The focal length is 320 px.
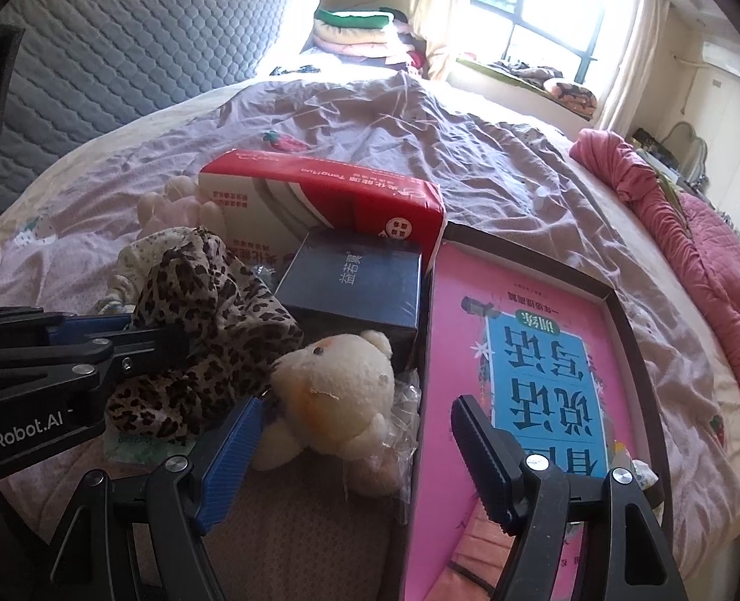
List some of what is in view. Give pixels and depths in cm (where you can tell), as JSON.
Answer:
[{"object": "cream plush bear", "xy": [336, 395], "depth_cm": 10.9}, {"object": "dark-rimmed box lid", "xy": [637, 355]}, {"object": "pink book", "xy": [520, 375], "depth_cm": 20.9}]

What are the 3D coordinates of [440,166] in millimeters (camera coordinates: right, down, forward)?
(112, -214, 462)

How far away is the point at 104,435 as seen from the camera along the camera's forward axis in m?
0.10

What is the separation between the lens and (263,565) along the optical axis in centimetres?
10.9

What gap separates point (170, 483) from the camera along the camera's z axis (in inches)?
2.23

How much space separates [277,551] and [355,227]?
196 millimetres

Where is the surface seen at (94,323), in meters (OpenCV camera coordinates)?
(-0.121, 0.008, 0.099)

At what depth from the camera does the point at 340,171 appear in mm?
213

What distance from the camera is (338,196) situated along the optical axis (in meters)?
0.19

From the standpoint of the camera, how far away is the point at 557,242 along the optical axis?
1.139ft

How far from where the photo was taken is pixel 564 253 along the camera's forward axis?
1.141 feet

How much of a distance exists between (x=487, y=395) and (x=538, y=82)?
10.724 ft

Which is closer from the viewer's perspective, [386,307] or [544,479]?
[544,479]

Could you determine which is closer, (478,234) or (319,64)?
(478,234)

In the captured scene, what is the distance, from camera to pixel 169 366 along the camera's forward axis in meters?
0.11

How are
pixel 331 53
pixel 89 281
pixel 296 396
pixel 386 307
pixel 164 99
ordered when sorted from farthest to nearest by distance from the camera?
pixel 331 53
pixel 164 99
pixel 89 281
pixel 386 307
pixel 296 396

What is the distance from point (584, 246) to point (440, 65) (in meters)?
2.33

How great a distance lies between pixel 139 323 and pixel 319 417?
0.295 ft
